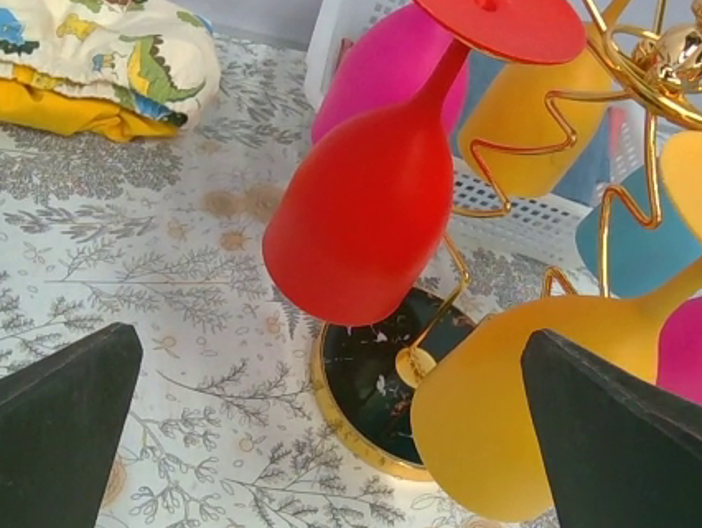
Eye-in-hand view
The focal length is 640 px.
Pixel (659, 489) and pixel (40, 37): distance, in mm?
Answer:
about 551 mm
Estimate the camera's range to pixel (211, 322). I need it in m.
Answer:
about 0.462 m
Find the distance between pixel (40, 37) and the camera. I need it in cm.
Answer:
about 50.4 cm
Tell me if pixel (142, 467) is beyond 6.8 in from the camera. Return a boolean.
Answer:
true
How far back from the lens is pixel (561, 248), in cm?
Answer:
about 60.1 cm
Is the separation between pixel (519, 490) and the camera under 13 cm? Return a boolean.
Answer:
false
